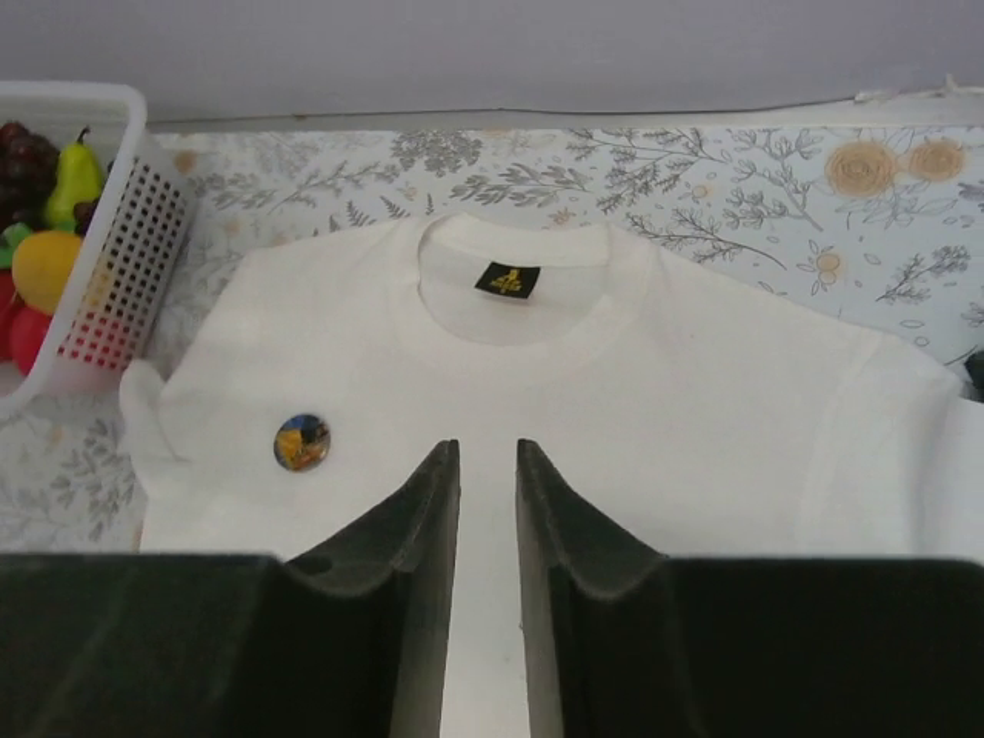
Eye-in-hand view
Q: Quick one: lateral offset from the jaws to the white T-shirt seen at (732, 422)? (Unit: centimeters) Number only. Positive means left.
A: -14.6
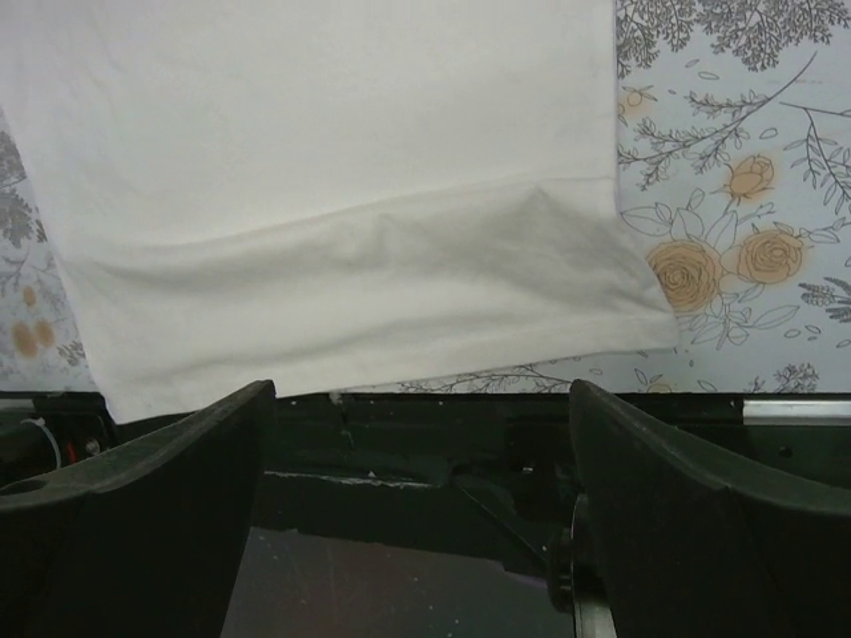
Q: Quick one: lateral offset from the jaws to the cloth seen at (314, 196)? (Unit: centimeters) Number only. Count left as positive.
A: 7.3
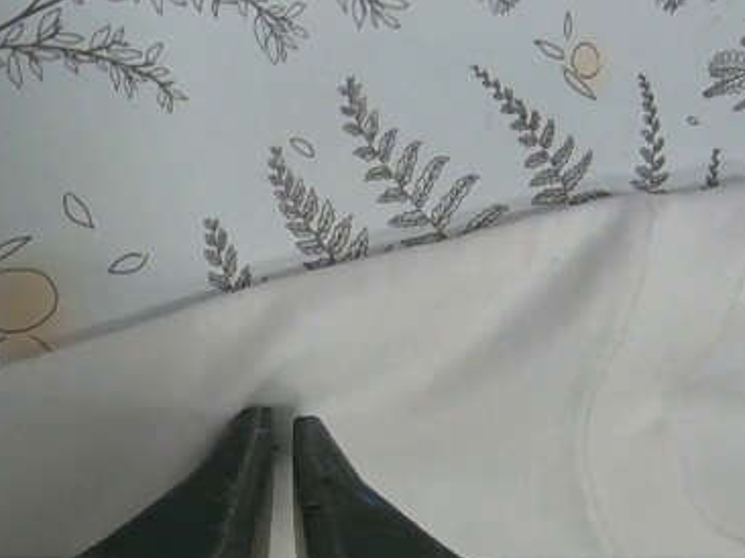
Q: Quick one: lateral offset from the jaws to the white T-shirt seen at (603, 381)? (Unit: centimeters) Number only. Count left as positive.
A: -7.1
